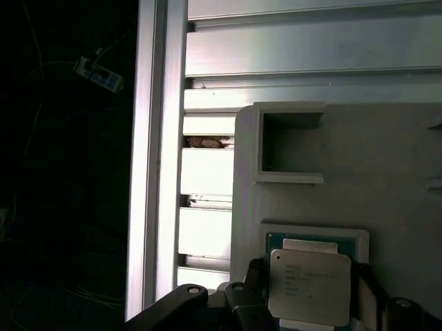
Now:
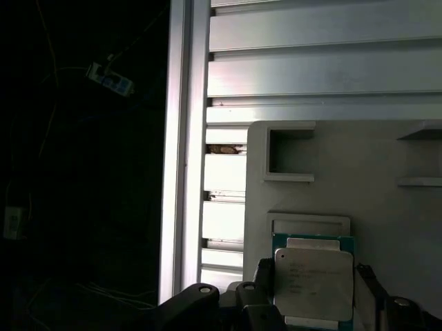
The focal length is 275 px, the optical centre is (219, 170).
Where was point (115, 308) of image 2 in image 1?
[104, 314]
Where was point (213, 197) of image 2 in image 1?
[192, 202]
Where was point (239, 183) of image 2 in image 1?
[226, 185]
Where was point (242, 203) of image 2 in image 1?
[229, 210]
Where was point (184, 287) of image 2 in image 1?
hidden
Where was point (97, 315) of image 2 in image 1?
[84, 321]
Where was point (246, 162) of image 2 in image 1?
[234, 158]
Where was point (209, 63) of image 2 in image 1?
[188, 33]
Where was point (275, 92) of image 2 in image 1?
[270, 69]
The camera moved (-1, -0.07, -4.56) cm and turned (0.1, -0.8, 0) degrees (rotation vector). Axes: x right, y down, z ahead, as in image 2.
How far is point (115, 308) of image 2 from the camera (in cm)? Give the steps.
In image 1: (104, 314)
Lens distortion: small
Without the rotation = (104, 314) rotated by (-0.1, 0.8, 0) degrees = (108, 314)
Disparity in x = 108 - 115 = -7 px, too small to triangulate
Depth by eye ~ 104.5 cm
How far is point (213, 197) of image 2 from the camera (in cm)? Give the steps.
In image 1: (192, 202)
Lens distortion: small
Without the rotation = (192, 202) rotated by (-0.1, 0.8, 0) degrees = (196, 202)
Disparity in x = 196 - 213 = -17 px
Pixels from centre = 196 - 219 = -23 px
Depth = (focal length * move right - pixels from centre * move ahead) / disparity = (275 * (-1) - (-23) * (-4.56)) / (-17) = (-275 - 104.88) / (-17) = -379.88 / (-17) = 22.3 cm
